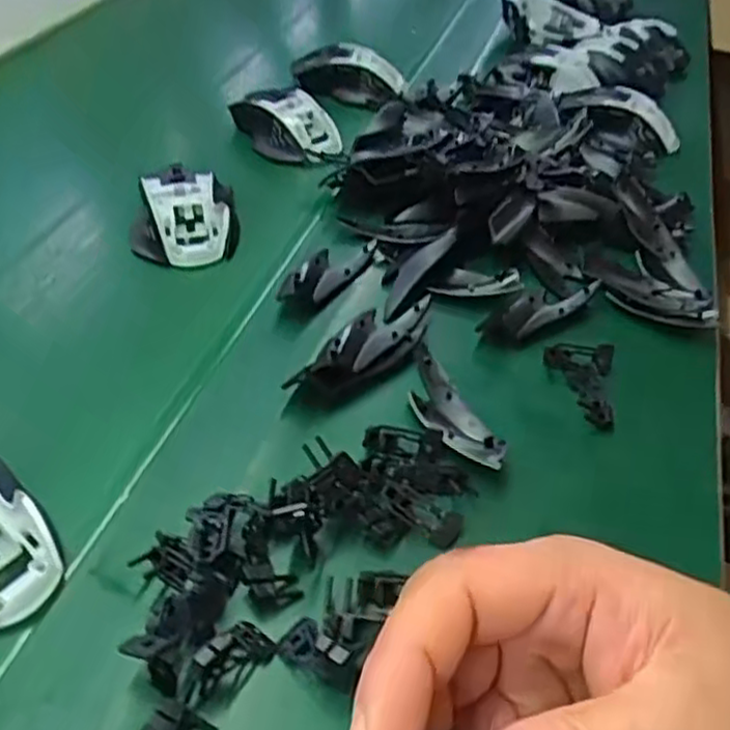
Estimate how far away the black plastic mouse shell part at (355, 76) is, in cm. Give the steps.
Edges: (294, 60), (402, 93)
Physical size ≈ 10.8 cm
Size in pixels = √((402 − 294)² + (93 − 60)²) = 113 px
Focal length ≈ 760 px
Distance = focal length × physical size / size in pixels = 760 × 10.8 / 113 = 72.6 cm
